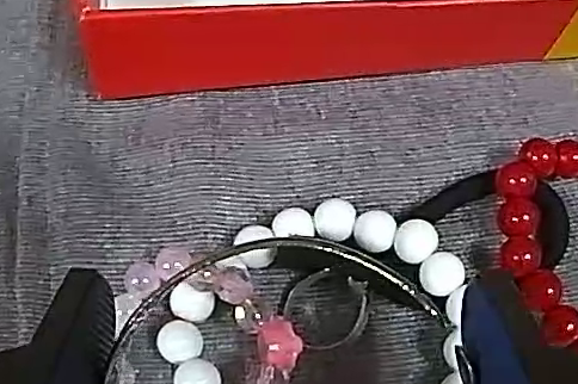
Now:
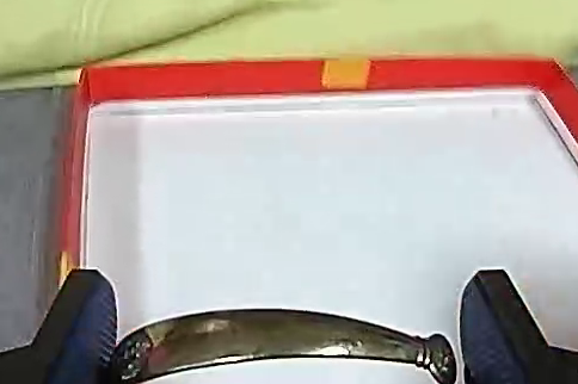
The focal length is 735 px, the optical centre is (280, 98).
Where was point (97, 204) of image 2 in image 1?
out of view
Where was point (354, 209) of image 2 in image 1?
out of view
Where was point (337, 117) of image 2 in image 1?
out of view
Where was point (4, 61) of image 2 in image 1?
out of view
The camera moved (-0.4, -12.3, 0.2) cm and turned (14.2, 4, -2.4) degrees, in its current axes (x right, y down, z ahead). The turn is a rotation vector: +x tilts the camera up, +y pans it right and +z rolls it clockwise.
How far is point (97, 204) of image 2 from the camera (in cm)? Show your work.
Same point in image 1: out of view, so can't triangulate
Depth: about 32.3 cm
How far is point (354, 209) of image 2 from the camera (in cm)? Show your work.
Same point in image 1: out of view, so can't triangulate
Depth: about 33.7 cm
